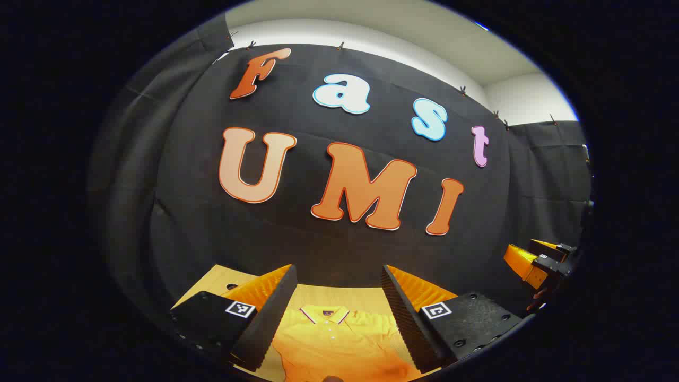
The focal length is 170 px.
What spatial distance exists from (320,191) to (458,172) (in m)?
0.682

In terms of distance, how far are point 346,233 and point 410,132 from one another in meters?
0.564

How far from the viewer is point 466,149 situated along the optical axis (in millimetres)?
693

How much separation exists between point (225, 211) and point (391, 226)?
709 millimetres

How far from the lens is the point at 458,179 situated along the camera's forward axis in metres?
0.707

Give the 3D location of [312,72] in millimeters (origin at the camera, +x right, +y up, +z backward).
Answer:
(-125, 627, -570)

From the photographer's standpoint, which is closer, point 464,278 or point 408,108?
point 408,108

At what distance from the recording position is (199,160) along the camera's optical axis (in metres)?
0.542

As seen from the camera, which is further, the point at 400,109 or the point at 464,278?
the point at 464,278

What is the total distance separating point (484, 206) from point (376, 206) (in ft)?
2.420

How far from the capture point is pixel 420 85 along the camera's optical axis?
0.622 meters

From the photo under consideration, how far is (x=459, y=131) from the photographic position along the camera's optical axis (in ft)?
2.218

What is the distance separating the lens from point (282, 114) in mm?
584

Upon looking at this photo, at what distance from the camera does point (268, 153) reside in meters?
0.594

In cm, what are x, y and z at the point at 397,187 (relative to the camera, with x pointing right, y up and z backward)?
(23.5, 3.6, -66.1)

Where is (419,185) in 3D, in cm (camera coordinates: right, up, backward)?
(35.0, 4.4, -68.3)

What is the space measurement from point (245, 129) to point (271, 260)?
25.47 inches

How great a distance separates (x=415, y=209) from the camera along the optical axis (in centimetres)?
69.4

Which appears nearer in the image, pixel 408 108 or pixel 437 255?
pixel 408 108

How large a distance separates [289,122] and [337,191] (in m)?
0.365

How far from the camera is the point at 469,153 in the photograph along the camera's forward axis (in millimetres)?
698
